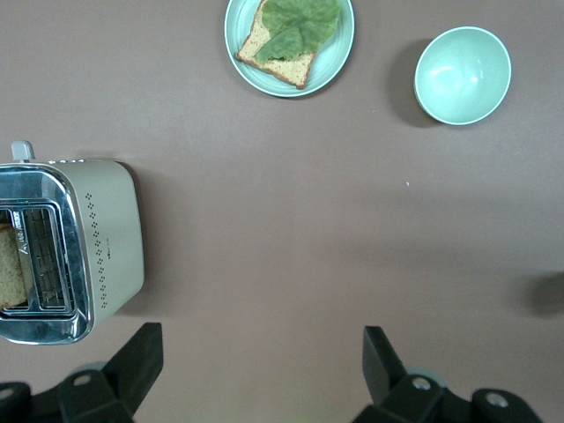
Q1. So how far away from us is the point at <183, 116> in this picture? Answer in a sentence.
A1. Seen from the camera, the point at <183, 116> lies at a depth of 57.9 centimetres.

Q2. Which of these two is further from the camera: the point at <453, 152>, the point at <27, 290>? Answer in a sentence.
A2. Between the point at <27, 290> and the point at <453, 152>, the one that lies farther from the camera is the point at <453, 152>.

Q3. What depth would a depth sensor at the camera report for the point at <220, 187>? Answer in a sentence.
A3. Judging by eye, the point at <220, 187> is 59.8 centimetres from the camera.

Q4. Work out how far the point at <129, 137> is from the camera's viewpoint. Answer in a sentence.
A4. The range from the camera to the point at <129, 137> is 59.1 centimetres.

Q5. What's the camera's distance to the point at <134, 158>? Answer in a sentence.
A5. From where the picture was taken, the point at <134, 158> is about 59.8 centimetres away.

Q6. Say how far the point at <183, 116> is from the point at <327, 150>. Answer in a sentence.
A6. distance from the point at <183, 116> to the point at <327, 150> is roughly 25.0 centimetres

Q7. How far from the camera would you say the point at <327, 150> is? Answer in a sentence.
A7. The point at <327, 150> has a depth from the camera of 57.5 centimetres.

